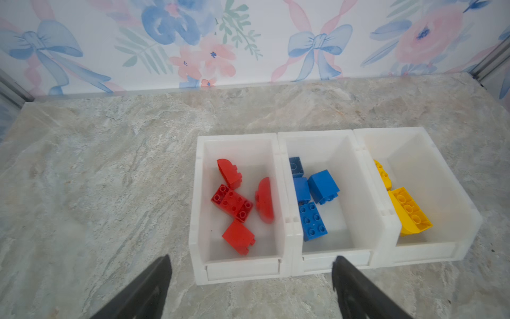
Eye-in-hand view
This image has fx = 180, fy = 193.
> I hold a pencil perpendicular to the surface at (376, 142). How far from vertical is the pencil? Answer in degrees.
89°.
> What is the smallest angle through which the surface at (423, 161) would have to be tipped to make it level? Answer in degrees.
88°.
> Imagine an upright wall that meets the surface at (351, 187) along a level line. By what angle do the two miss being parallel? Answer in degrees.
3°.
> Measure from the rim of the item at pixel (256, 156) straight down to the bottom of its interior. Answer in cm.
7.9 cm.
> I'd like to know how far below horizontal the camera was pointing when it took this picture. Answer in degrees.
59°.
